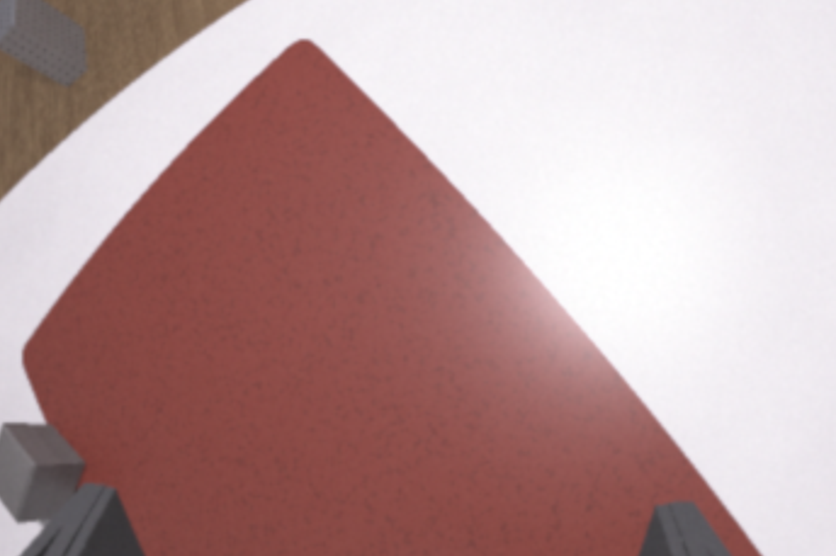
range to pixel (671, 103) (cm) = 17.6
range to the cube seen at (32, 469) (cm) = 20.0
range to pixel (278, 234) (cm) = 21.0
